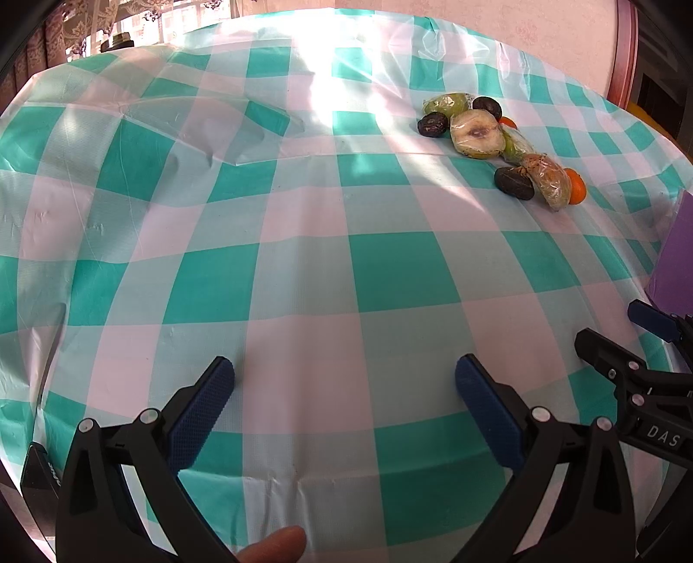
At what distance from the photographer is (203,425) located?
75mm

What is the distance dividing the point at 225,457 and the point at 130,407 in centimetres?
6.2

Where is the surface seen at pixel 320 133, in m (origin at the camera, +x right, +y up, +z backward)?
(-0.028, 0.173, -0.268)

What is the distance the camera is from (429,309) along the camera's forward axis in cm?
13.2

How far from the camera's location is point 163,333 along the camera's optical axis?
0.12m

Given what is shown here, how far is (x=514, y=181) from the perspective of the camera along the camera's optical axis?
0.19 meters

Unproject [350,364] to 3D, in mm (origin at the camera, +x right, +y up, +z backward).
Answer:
(2, -35, -115)

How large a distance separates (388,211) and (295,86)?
235 mm

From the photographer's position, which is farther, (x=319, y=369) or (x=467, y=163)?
(x=467, y=163)

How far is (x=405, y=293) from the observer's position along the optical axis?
0.452 feet

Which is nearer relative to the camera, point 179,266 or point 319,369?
point 319,369

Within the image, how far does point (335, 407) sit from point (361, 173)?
180 mm

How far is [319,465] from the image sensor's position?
0.290 ft

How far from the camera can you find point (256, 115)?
0.738 feet

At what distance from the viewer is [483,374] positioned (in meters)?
0.09

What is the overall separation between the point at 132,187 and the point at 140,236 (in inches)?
1.61

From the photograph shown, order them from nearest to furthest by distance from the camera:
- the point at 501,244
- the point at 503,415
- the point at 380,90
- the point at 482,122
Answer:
the point at 503,415 → the point at 501,244 → the point at 482,122 → the point at 380,90
